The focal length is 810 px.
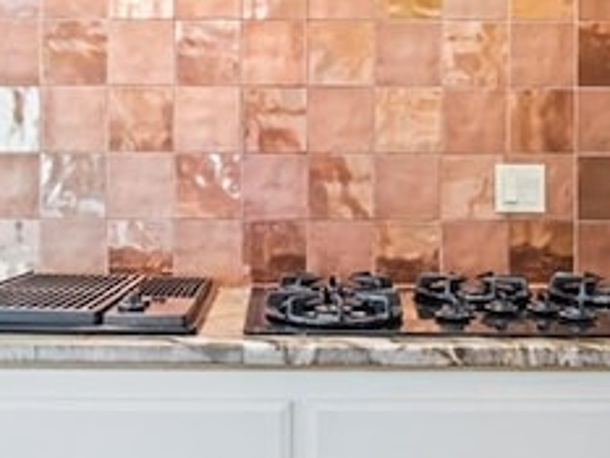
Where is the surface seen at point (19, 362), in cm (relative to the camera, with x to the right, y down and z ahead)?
(-41, 19, 116)

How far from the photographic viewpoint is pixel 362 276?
1681mm

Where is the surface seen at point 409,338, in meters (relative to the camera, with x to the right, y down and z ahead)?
(0.15, 0.16, 1.19)

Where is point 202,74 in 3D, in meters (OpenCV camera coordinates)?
(-0.23, -0.35, 1.81)

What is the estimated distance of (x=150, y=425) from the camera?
1172 millimetres

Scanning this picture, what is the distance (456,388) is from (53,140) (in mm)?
1088

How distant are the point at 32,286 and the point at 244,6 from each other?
774mm

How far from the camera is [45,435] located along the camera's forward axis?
45.9 inches

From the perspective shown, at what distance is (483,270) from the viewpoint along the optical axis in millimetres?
1856

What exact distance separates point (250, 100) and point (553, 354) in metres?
0.93

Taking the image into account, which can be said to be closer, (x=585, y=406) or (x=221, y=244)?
(x=585, y=406)

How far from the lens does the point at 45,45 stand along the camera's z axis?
1.79 metres

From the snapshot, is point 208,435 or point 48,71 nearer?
point 208,435

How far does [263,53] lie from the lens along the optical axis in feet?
5.96

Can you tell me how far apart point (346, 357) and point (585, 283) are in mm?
568

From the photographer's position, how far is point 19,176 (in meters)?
1.81

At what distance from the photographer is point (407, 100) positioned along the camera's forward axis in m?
1.83

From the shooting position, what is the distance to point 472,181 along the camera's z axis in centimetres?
185

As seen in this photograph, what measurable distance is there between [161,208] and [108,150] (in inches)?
7.0

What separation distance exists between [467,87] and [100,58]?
2.73 ft

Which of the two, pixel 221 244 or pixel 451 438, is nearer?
pixel 451 438
